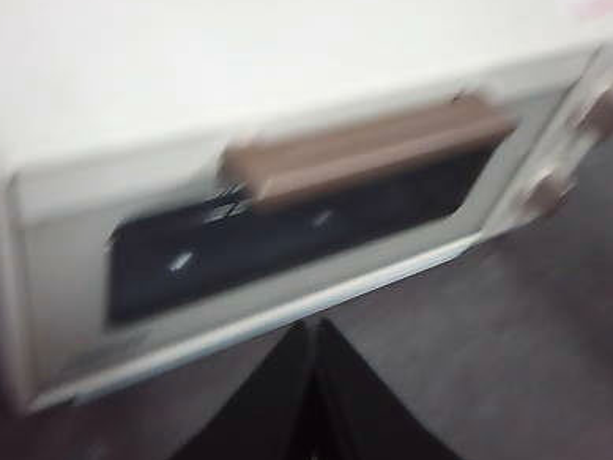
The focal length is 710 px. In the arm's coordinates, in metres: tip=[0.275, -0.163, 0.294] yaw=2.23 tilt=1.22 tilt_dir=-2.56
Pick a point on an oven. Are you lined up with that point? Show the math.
Oven: at (273, 57)
Where the gripper would land if it went straight down: below the image
Error right in the image ≈ -0.007 m
Error up in the image ≈ 0.171 m
Image right, in the arm's axes = (cos(yaw), sin(yaw)) = (cos(2.23), sin(2.23)) = (-0.612, 0.790)
Image up, in the arm's axes = (-sin(yaw), cos(yaw)) = (-0.790, -0.612)
Move = error right * image right + error up * image up = -0.007 * (-0.612, 0.790) + 0.171 * (-0.790, -0.612) = (-0.131, -0.110) m
Target = tip + move = (0.275, -0.163) + (-0.131, -0.110) = (0.144, -0.273) m
Length of the move = sqrt((-0.131)^2 + (-0.110)^2) = 0.171 m
Lined up (within 0.02 m)? 0.171 >= 0.02, so no
